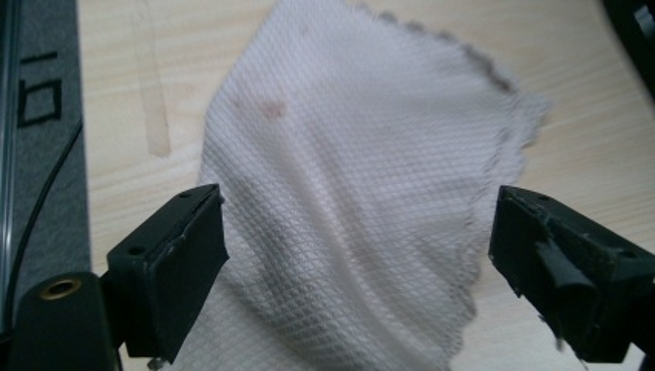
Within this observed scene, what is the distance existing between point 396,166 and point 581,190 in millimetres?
73

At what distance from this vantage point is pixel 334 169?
13.6 cm

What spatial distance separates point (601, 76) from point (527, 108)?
0.04 meters

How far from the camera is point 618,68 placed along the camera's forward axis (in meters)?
0.14

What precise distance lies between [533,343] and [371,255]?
0.06 m

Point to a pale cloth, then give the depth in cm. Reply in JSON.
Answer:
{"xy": [348, 192], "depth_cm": 13.4}

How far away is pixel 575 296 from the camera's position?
0.218 feet

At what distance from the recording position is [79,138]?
0.83 metres

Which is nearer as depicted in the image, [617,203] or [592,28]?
[617,203]

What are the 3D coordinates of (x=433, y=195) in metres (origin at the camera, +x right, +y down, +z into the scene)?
(0.043, 0.004, 0.132)

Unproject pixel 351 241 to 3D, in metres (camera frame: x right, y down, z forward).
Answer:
(0.010, 0.022, 0.128)

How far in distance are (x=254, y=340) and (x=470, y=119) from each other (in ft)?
0.40

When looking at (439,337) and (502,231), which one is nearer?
(502,231)

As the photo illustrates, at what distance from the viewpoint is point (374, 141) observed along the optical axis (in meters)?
0.14

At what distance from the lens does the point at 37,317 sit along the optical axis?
0.06 meters

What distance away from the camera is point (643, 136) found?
137 mm

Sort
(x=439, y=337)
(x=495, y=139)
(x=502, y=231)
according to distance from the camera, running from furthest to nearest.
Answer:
(x=495, y=139) > (x=439, y=337) > (x=502, y=231)

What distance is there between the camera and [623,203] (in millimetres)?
129
